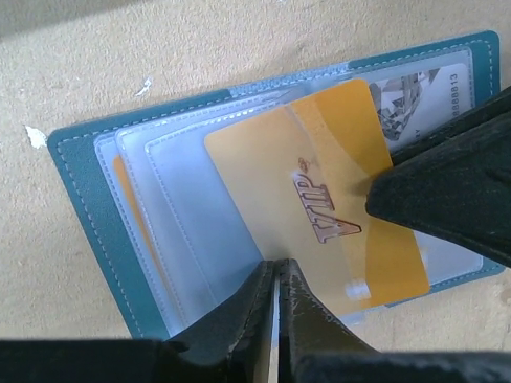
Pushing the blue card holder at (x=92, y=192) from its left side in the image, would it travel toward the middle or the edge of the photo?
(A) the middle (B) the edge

(A)

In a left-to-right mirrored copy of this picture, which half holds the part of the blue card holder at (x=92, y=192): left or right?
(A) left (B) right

(B)

